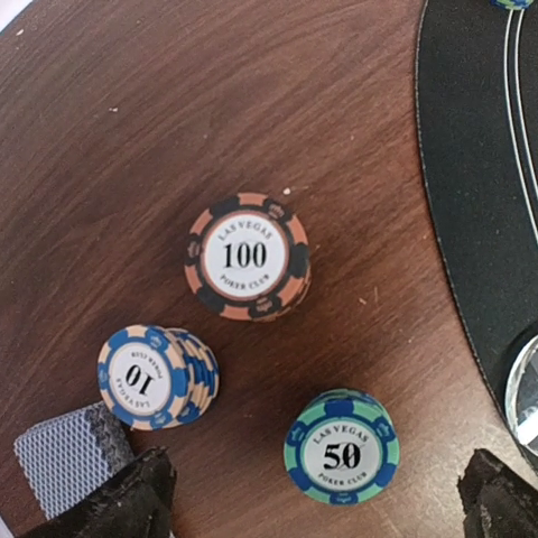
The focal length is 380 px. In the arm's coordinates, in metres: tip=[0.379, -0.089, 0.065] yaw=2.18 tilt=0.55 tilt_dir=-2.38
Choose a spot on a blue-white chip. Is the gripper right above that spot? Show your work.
Blue-white chip: at (144, 374)
Where the gripper would land: (324, 445)
Offset right in the picture: about -0.068 m
Offset up in the picture: about 0.022 m
Picture right, in the arm's axes = (cos(yaw), sin(yaw)) = (cos(2.18), sin(2.18)) = (-0.572, 0.820)
Picture up, in the arm's axes = (-sin(yaw), cos(yaw)) = (-0.820, -0.572)
Move = offset right * picture right + offset up * picture up = -0.068 * (-0.572, 0.820) + 0.022 * (-0.820, -0.572) = (0.021, -0.068) m
New position = tip + move = (0.379, -0.089) + (0.021, -0.068) = (0.400, -0.157) m
Distance to move = sqrt(0.021^2 + (-0.068)^2) = 0.071 m
Lined up (within 0.02 m)? 0.071 >= 0.02, so no
